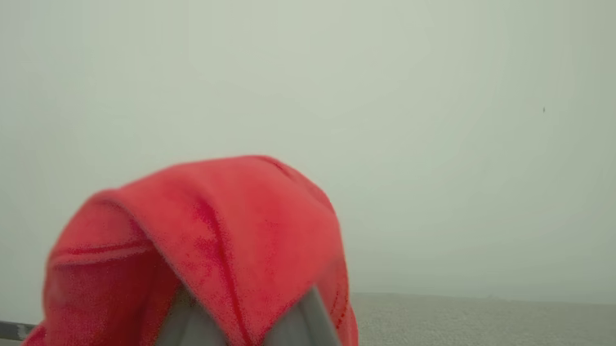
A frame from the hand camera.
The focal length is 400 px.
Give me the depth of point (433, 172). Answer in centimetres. Roughly 81.5 cm from the viewpoint.
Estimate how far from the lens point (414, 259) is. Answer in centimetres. Somewhere near 85.5 cm.
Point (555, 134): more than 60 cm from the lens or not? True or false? true
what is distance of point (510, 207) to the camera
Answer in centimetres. Estimated at 83.5 cm.
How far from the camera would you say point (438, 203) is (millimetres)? Roughly 829 mm.
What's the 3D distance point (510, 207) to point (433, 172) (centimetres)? I'd say 16.0 cm.
